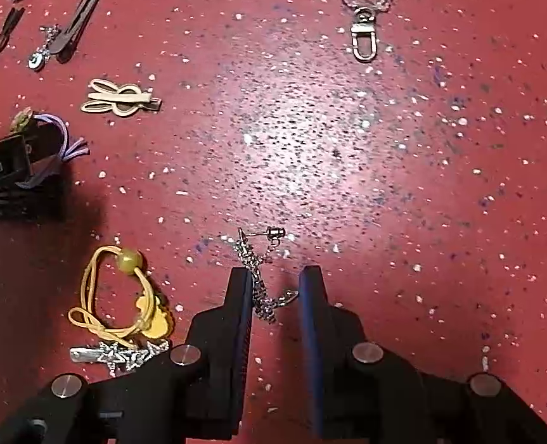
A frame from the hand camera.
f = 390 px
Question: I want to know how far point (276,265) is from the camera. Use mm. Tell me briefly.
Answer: The estimated depth of point (276,265) from the camera is 180mm.

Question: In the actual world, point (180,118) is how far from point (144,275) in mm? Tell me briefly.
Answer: The 3D distance between point (180,118) and point (144,275) comes to 83mm.

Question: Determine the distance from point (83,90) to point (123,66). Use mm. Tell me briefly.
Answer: Between point (83,90) and point (123,66), the distance is 31mm.

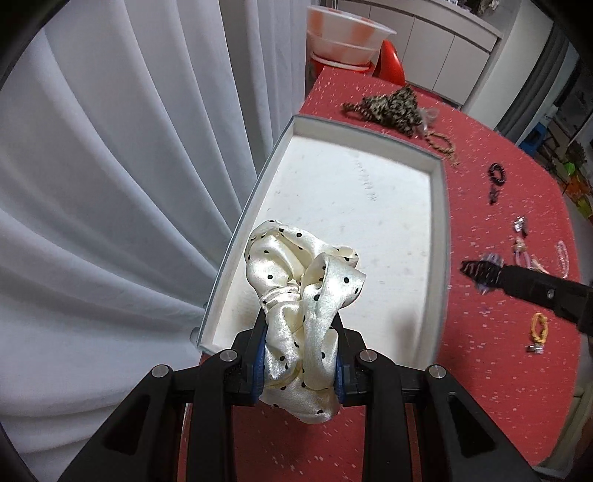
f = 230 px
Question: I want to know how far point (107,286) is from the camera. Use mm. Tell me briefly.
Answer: The estimated depth of point (107,286) from the camera is 232mm.

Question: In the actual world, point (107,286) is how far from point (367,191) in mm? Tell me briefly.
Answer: The 3D distance between point (107,286) and point (367,191) comes to 363mm.

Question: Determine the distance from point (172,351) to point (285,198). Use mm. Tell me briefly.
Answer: Between point (172,351) and point (285,198), the distance is 541mm.

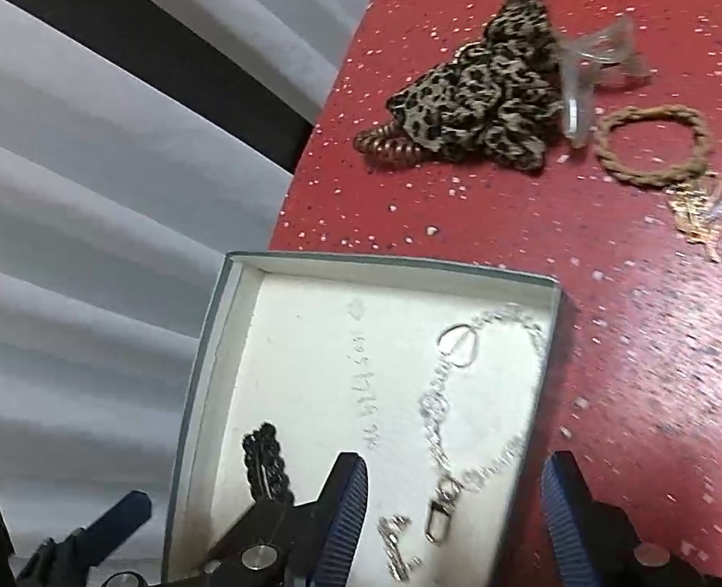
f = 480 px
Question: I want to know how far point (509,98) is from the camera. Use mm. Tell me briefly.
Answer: The estimated depth of point (509,98) from the camera is 219mm.

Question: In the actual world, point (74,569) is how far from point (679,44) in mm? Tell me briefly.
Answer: The 3D distance between point (74,569) and point (679,44) comes to 409mm.

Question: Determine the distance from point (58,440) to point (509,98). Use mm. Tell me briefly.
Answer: Between point (58,440) and point (509,98), the distance is 429mm.

